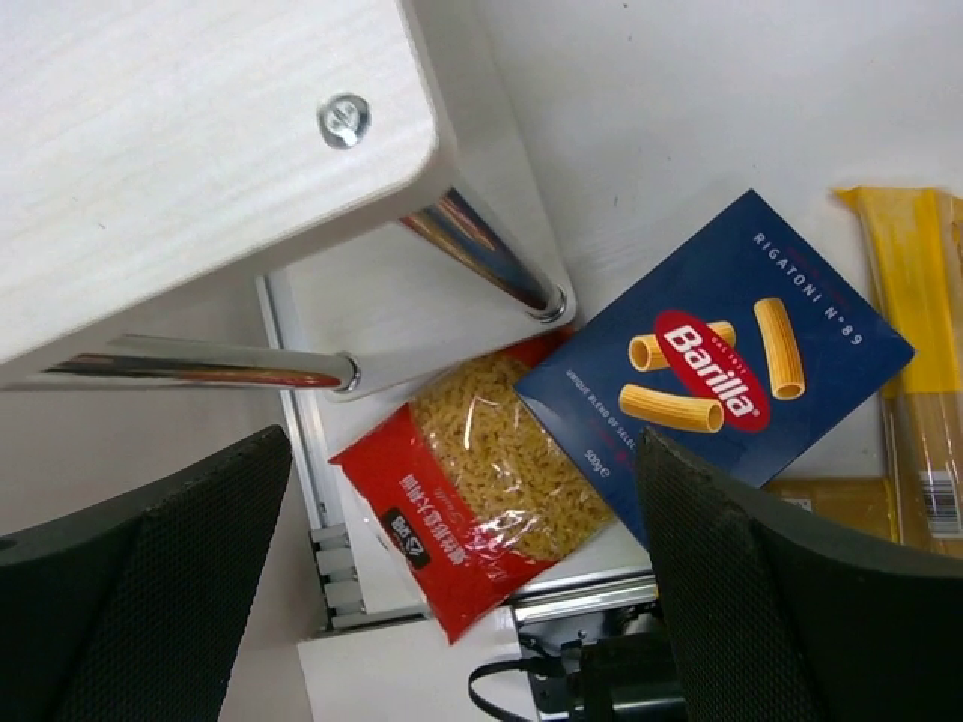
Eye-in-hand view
Can you tell me whether the red-trimmed pack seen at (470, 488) is within 50 centimetres of the gripper's fingertips in a straight line? yes
Is it at most 10 centimetres in a straight line from the gripper's fingertips to the blue pasta box seen at (744, 346)? no
